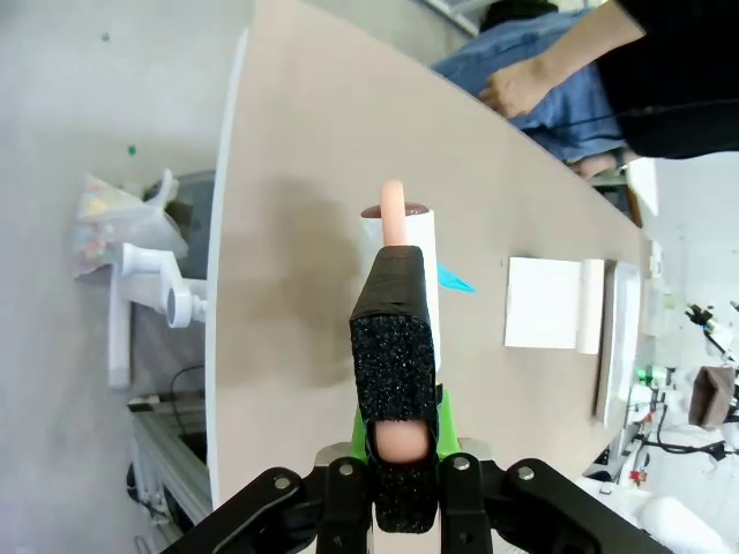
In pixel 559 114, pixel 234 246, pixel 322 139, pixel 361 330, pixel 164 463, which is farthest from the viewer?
pixel 164 463

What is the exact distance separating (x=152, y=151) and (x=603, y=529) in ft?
3.710

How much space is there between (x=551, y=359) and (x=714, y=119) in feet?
1.438

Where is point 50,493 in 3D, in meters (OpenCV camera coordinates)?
(-0.833, 0.491, 0.740)

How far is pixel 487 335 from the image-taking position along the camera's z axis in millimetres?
435

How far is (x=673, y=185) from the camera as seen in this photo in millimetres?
2981

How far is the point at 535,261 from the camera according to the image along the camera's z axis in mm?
451

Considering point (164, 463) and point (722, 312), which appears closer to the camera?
point (164, 463)

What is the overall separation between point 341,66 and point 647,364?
2.678m

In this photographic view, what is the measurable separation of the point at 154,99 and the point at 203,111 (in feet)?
0.486

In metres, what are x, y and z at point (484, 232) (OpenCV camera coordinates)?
(0.110, -0.070, 0.418)

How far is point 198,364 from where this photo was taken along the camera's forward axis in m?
1.043

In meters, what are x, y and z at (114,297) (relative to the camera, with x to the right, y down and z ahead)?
(-0.629, -0.006, 0.862)

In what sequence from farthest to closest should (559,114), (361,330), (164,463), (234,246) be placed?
1. (164,463)
2. (559,114)
3. (234,246)
4. (361,330)

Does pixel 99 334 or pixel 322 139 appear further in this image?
pixel 99 334

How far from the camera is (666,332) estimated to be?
9.899ft

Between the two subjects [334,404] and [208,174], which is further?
[208,174]

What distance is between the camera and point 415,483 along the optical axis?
0.107 m

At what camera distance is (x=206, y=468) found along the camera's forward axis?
627mm

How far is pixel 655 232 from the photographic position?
10.233ft

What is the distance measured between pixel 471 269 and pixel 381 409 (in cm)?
32.1

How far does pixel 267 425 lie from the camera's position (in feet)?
0.827

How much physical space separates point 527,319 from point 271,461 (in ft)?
1.055
